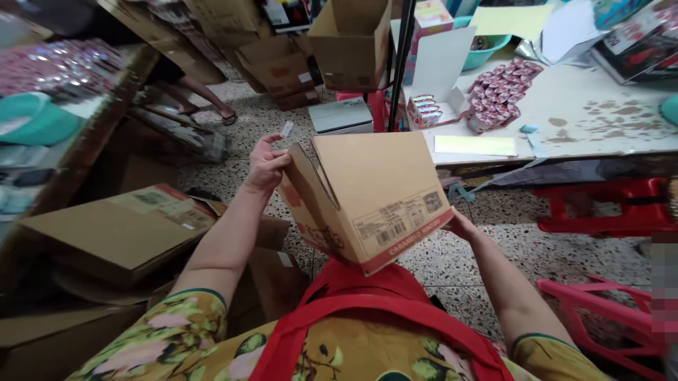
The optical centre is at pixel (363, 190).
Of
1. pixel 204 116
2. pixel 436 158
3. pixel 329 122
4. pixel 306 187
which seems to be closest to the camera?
pixel 306 187

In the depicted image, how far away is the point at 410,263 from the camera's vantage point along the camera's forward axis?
1.118 m

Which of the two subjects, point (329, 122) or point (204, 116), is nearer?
point (329, 122)

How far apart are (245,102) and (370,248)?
2131 millimetres

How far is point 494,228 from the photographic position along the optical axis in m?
1.163

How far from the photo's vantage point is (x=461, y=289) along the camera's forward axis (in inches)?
41.18

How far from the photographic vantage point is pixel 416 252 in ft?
3.706

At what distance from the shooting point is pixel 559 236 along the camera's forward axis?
1103mm

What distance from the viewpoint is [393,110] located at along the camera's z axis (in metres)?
0.969

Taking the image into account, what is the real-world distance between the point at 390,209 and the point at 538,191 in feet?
4.432

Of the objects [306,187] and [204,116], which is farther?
[204,116]

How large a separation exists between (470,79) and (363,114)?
1.732 ft

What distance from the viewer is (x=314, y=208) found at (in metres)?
0.328

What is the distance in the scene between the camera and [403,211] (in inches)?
13.55

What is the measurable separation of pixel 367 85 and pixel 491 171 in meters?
0.882

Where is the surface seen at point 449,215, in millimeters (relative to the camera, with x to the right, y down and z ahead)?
(230, 90, 446)

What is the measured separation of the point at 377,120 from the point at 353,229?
1256 mm

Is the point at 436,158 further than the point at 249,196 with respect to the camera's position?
Yes

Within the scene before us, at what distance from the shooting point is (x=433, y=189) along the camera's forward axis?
0.419 meters

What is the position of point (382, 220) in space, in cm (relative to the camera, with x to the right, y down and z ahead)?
(3.6, 7.6, 31.0)

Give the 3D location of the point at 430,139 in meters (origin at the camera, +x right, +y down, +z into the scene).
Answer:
(0.264, -0.269, 0.659)

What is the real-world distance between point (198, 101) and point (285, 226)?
1737 millimetres

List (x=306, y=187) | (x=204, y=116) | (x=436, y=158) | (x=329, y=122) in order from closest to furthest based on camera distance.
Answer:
(x=306, y=187) < (x=436, y=158) < (x=329, y=122) < (x=204, y=116)
